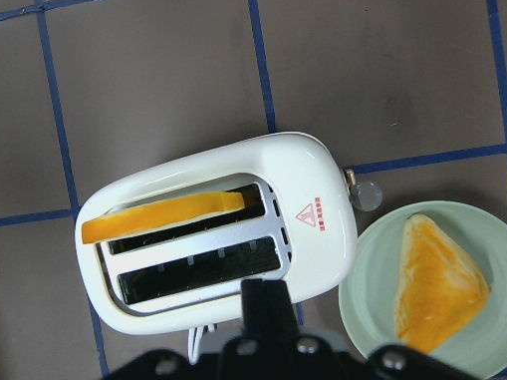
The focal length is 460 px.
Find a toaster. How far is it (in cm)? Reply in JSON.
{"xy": [170, 279], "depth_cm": 39.7}
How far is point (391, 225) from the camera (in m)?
0.487
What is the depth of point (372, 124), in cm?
49.2
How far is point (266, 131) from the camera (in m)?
0.508
